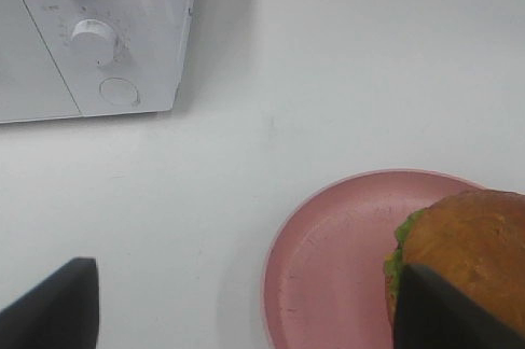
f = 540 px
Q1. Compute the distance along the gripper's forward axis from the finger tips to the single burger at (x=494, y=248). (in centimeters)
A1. Estimated 14.6 cm.

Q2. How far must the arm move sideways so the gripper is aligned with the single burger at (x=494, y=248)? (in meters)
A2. My estimate is 0.130 m to the right.

